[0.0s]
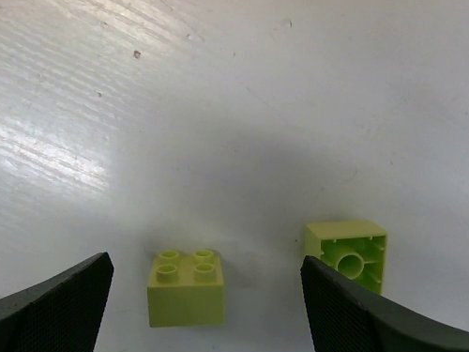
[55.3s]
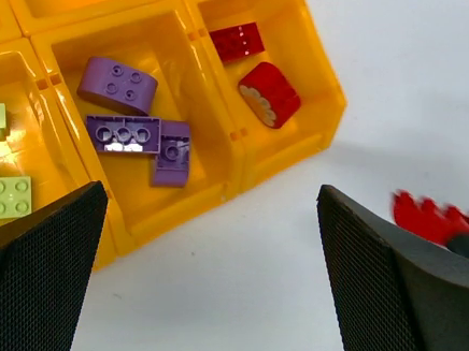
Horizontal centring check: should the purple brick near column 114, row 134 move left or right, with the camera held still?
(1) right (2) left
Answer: 1
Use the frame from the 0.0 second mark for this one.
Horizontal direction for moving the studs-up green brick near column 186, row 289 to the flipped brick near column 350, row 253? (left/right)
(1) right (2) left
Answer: 1
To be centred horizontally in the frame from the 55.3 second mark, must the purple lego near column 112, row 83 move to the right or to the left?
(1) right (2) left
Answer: 1
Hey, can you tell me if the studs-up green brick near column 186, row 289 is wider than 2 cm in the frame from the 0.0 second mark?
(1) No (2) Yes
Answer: 2
